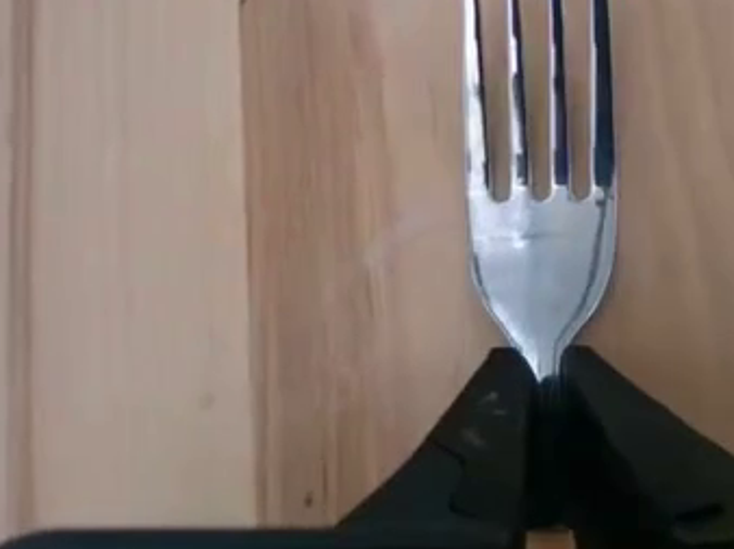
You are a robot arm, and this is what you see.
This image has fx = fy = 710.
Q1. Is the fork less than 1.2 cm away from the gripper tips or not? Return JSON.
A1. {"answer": false}

